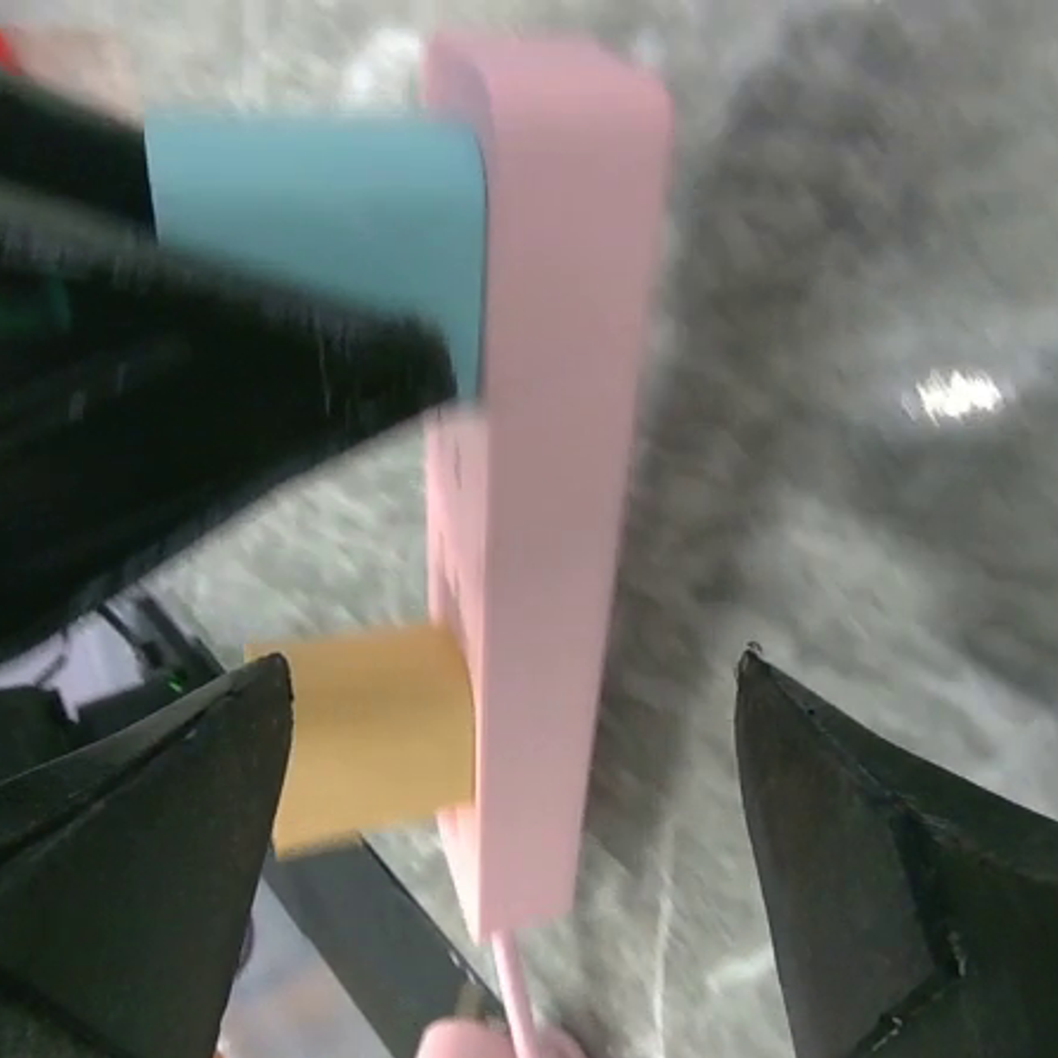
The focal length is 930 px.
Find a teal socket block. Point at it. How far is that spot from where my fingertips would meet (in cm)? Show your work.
Where the fingertips would meet: pixel (507, 679), depth ≈ 14.9 cm
Teal socket block: pixel (363, 211), depth ≈ 11.7 cm
Ahead = object depth − fingertip depth = 11.7 − 14.9 = -3.2 cm
Right of the fingertips ≈ -1.7 cm
Down from the fingertips ≈ -6.3 cm
Total distance = √(ahead² + right² + down²) = √((-3.2)² + (-1.7)² + (-6.3)²) = 7.3 cm
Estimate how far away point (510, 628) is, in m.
0.162
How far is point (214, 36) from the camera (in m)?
0.305
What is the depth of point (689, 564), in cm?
20.0
